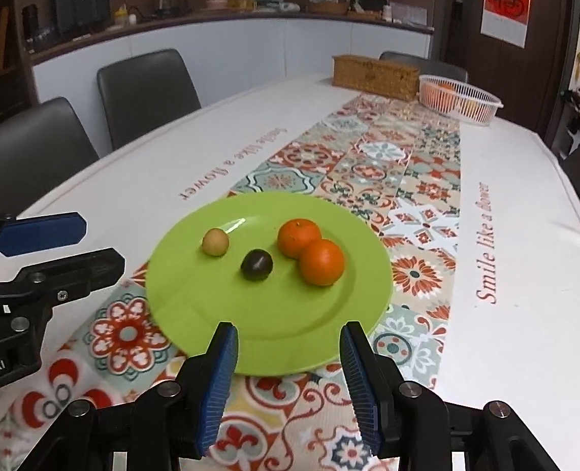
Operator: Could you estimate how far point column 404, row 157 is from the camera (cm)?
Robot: 50.2
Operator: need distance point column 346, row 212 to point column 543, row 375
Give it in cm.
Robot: 26.8
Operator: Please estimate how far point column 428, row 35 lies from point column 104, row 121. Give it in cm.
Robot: 169.1
